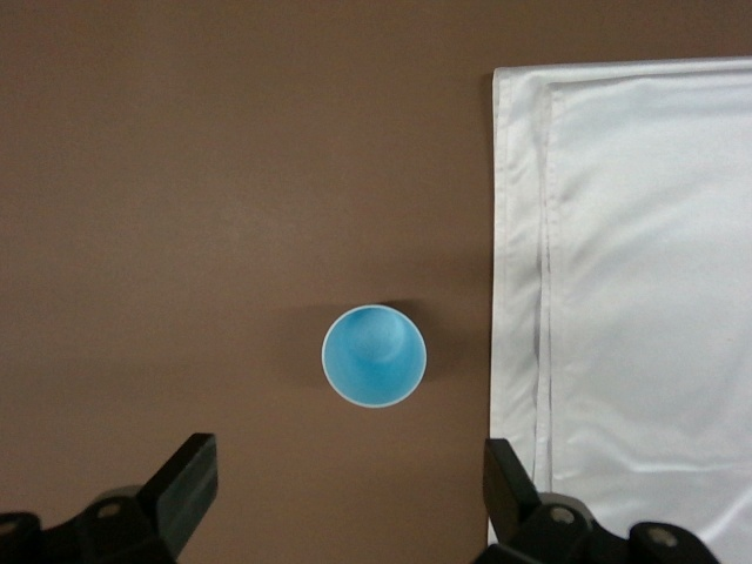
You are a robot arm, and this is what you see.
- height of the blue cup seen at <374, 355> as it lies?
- It's 6.9 cm tall.
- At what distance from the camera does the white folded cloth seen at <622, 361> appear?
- Close to 41.2 cm.
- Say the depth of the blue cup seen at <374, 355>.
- 41.7 cm from the camera.
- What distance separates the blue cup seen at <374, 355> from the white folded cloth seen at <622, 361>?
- The distance is about 22.6 cm.
